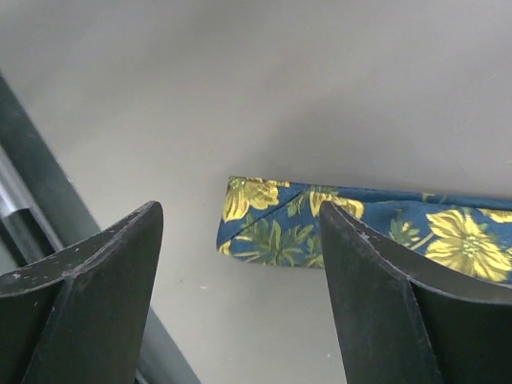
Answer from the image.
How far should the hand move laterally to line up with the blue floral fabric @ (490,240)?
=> right by 11.9 cm
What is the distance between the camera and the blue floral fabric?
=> 17.6 cm
